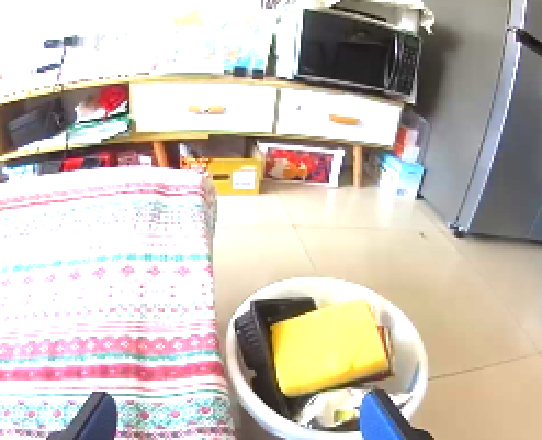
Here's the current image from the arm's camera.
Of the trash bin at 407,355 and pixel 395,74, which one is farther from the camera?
pixel 395,74

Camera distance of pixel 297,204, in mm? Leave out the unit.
1226

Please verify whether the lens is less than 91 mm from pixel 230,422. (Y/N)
N

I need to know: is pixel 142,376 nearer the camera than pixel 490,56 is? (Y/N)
Y

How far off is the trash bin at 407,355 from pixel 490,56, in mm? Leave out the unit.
1173

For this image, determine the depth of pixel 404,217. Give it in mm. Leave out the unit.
1275

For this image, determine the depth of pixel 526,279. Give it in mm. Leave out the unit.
1048

